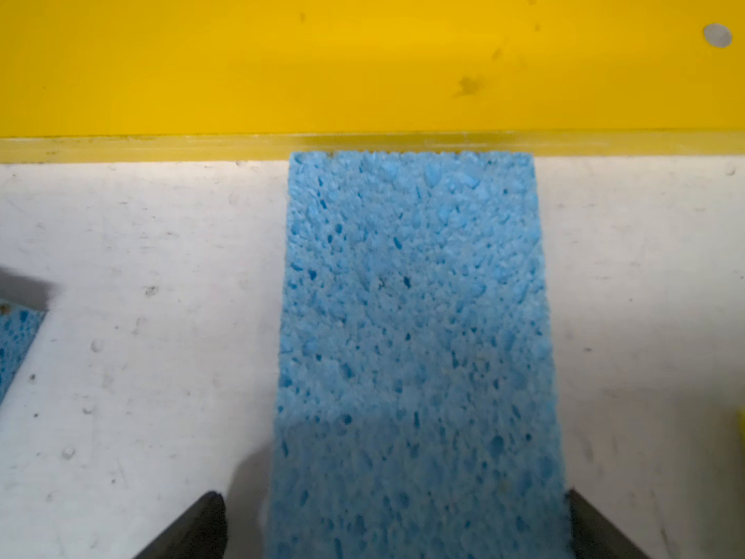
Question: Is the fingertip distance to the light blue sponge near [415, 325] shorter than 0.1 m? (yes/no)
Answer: Yes.

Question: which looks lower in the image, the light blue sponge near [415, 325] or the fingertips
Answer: The fingertips.

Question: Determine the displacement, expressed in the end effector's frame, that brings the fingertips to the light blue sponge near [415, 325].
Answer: 0.007 m right, 0.040 m up and 0.023 m forward.

